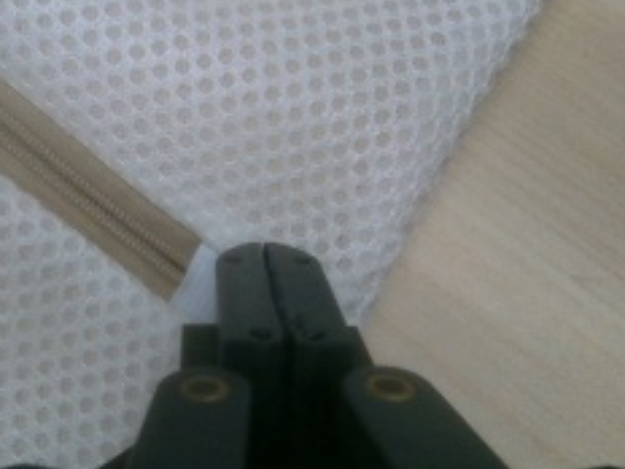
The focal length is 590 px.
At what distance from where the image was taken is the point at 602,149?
12.4 centimetres

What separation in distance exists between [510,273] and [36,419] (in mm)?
90

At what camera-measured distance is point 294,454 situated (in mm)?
74

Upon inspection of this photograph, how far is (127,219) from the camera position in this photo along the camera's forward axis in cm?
9.2

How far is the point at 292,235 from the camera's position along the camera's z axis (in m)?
0.09

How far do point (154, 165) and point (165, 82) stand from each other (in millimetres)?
14

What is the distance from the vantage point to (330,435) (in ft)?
0.24

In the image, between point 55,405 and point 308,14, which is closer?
point 55,405

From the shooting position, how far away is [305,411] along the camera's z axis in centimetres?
7.3

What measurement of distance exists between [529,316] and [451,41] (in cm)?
5.3

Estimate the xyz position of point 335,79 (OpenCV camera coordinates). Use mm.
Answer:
(3, -25, 97)

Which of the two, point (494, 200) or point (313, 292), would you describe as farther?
point (494, 200)

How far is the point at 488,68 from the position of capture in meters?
0.12

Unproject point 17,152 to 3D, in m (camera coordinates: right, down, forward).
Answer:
(-0.049, -0.014, 0.092)

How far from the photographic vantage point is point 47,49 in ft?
0.31

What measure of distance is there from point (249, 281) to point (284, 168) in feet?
0.07

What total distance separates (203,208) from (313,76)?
0.091 ft

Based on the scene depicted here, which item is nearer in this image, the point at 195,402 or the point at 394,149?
the point at 195,402

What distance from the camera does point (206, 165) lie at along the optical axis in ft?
0.31

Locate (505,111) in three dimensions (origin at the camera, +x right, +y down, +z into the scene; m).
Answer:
(0.035, -0.023, 0.119)

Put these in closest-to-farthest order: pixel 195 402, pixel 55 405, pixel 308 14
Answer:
1. pixel 195 402
2. pixel 55 405
3. pixel 308 14

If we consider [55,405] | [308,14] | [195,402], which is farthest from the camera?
[308,14]

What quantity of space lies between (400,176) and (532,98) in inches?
1.76
